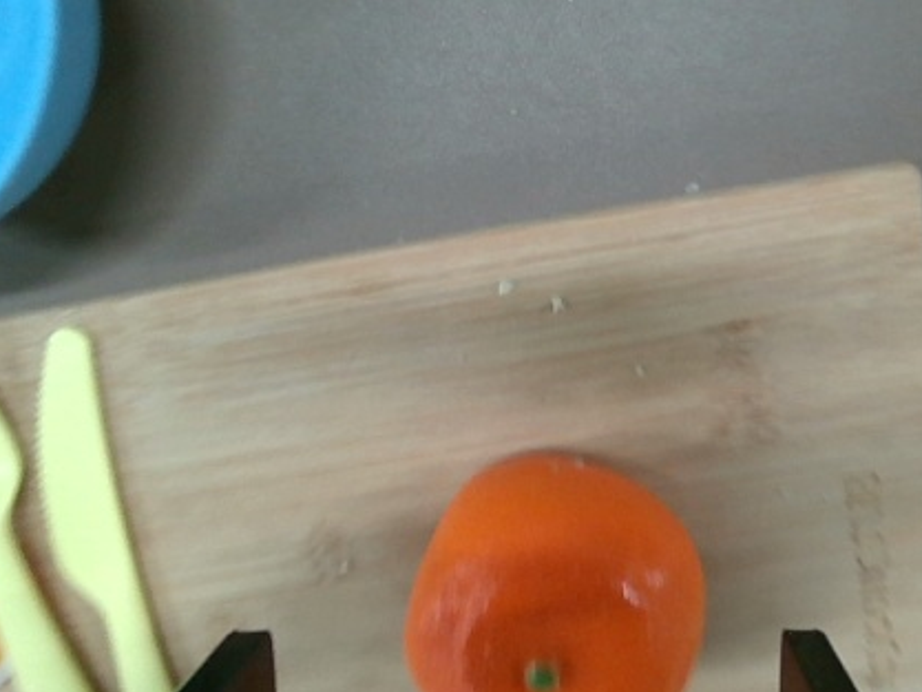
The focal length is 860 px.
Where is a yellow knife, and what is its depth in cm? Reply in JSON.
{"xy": [98, 527], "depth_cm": 23.8}
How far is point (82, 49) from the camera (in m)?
0.197
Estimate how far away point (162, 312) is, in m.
0.231
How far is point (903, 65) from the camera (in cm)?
23.8
